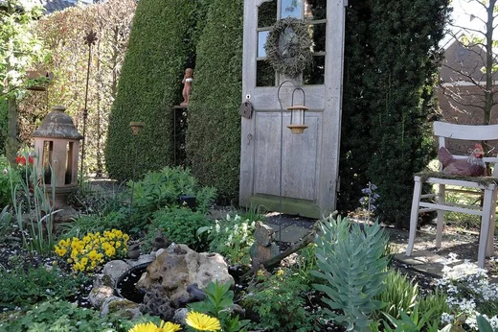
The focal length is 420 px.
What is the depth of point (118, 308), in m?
1.903
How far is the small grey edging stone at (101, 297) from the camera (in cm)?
210.0
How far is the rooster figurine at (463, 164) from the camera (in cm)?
302.5
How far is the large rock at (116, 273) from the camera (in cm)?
243.9
